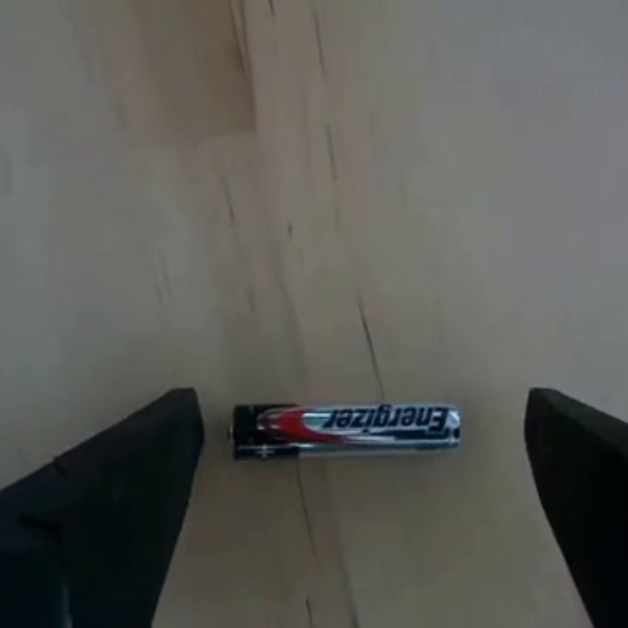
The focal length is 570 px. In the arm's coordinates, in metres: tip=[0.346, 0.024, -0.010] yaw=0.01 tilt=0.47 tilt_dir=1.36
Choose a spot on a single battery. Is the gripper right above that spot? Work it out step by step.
Single battery: pixel (346, 424)
Going straight down, the gripper lands at: (350, 413)
Gap right in the picture ≈ -0.001 m
Gap up in the picture ≈ -0.002 m
Picture right, in the arm's axes = (cos(yaw), sin(yaw)) = (cos(0.01), sin(0.01)) = (1.000, 0.010)
Picture up, in the arm's axes = (-sin(yaw), cos(yaw)) = (-0.010, 1.000)
Move = gap right · picture right + gap up · picture up = -0.001 · (1.000, 0.010) + (-0.002) · (-0.010, 1.000) = (-0.001, -0.002) m
Goal = tip + move = (0.346, 0.024) + (-0.001, -0.002) = (0.345, 0.022) m
Length of the move = √((-0.001)² + (-0.002)²) = 0.002 m
Lined up (within 0.02 m)? 0.002 < 0.02, so yes
